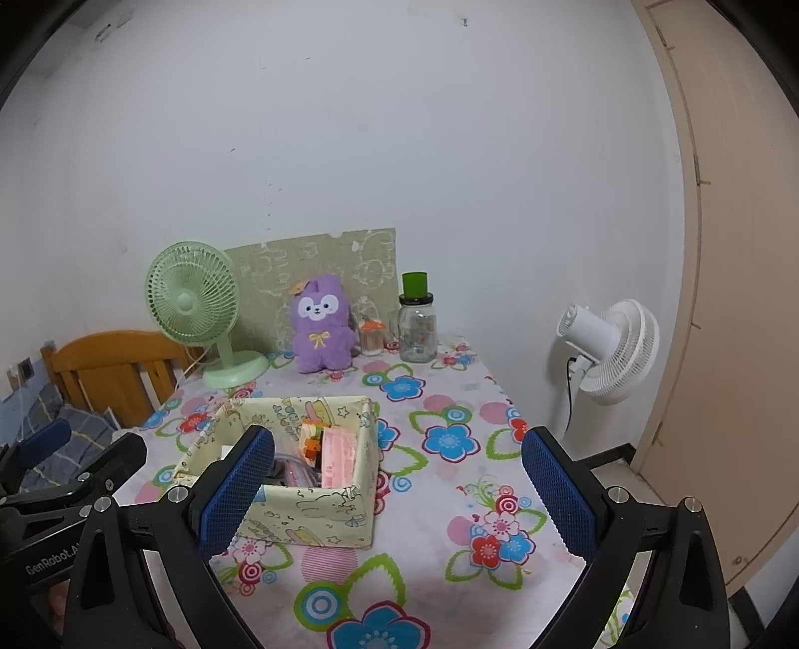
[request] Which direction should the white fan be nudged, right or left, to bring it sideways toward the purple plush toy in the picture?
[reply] left
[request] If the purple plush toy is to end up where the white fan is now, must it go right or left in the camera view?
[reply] right
